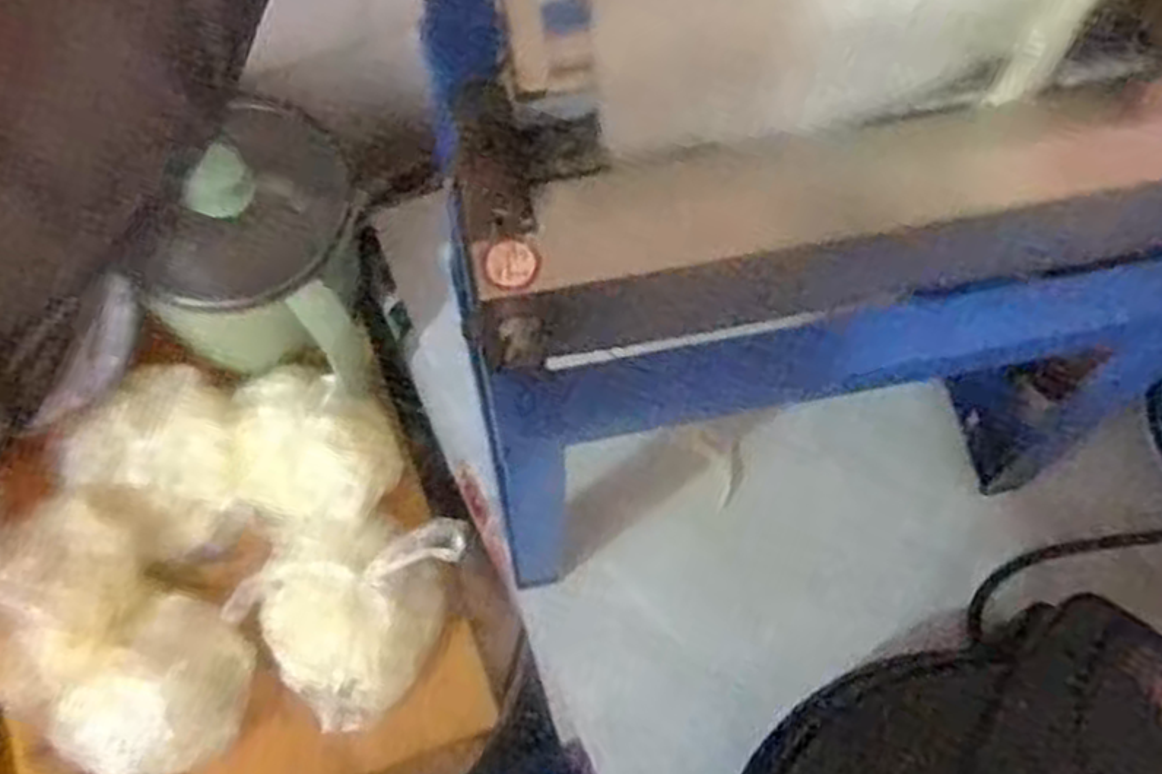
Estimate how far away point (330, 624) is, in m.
0.747
